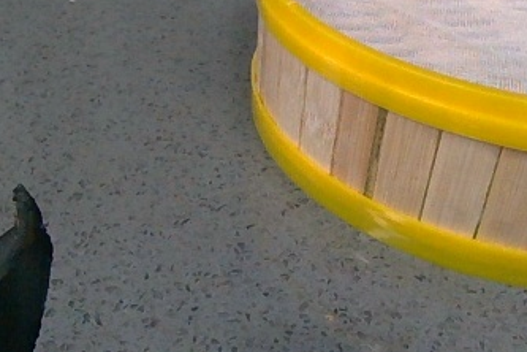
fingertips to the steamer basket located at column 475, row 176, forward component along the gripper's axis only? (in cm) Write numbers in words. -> Eight centimetres
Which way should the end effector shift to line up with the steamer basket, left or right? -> Right
